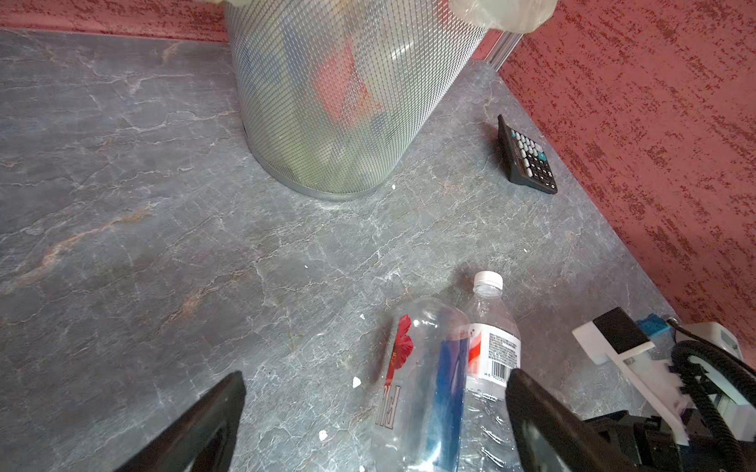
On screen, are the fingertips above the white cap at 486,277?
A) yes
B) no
B
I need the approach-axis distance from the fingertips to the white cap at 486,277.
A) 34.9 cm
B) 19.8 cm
B
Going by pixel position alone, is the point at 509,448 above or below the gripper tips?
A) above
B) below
B
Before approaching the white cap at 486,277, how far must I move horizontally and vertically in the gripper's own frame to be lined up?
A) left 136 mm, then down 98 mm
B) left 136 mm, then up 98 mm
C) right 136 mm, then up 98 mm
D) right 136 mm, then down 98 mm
D
